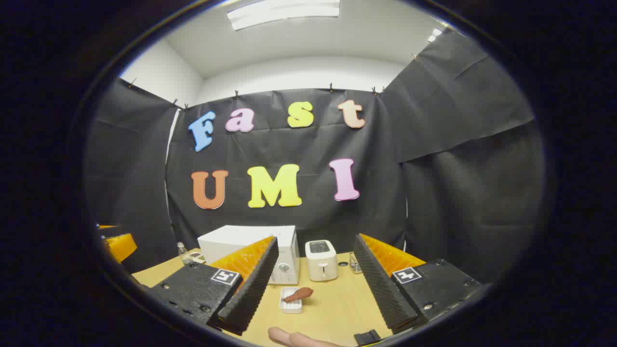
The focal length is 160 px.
<question>Distance from camera: which is greater, the spot at pixel (351, 213) or the microwave at pixel (238, 238)?</question>
<answer>the spot at pixel (351, 213)</answer>
<question>Q: distance between the microwave at pixel (238, 238) and the toaster at pixel (321, 260)?</question>
<answer>approx. 0.372 metres</answer>
<question>How far into the scene is the toaster at pixel (321, 260), counting from the camera?</question>
<answer>approx. 0.560 metres</answer>
<question>Out of the spot at pixel (397, 200) and the spot at pixel (338, 88), which one is the farther away?</question>
<answer>the spot at pixel (338, 88)</answer>
